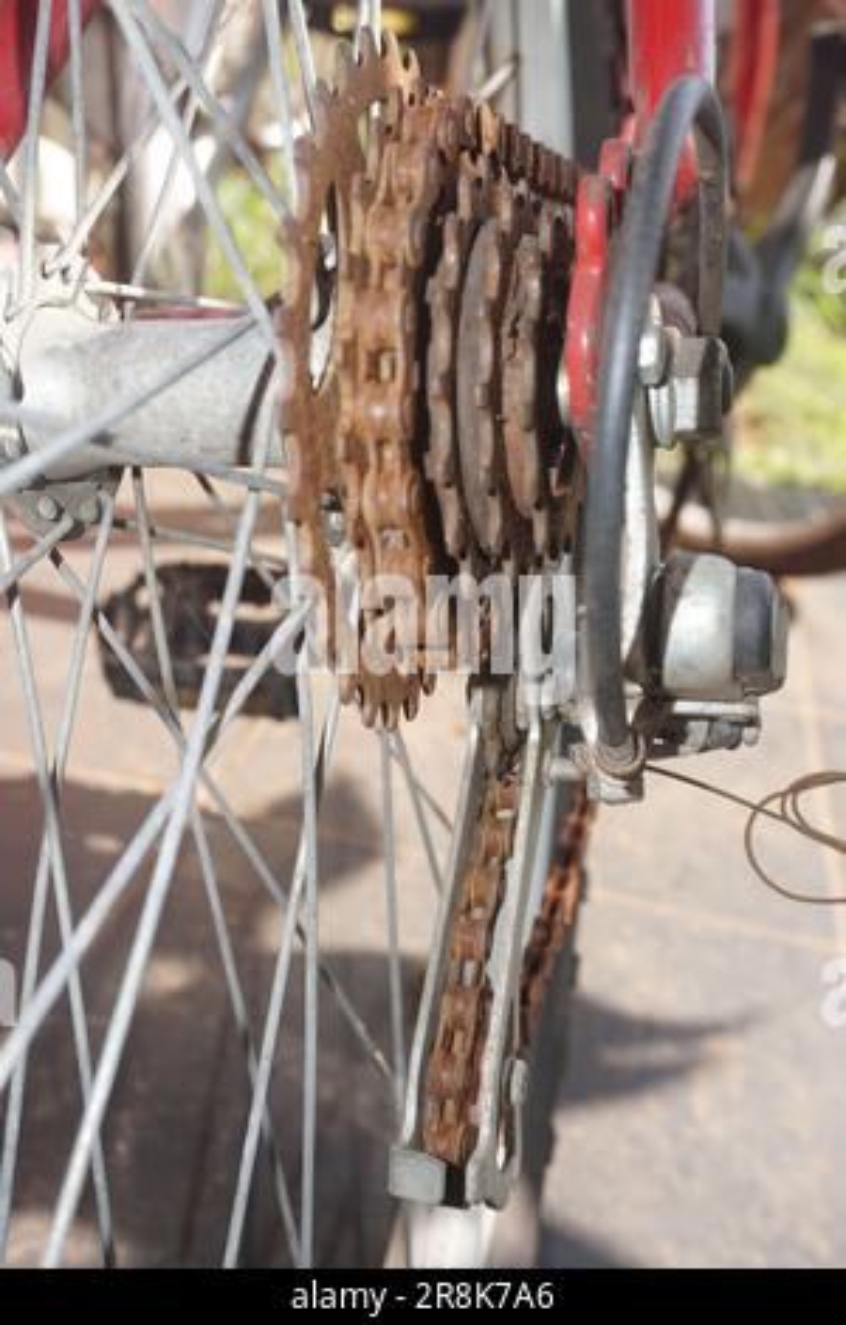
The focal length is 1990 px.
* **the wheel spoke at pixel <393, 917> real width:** 2 mm
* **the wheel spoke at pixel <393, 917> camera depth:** 400 mm
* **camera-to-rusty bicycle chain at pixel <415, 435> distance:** 305 mm
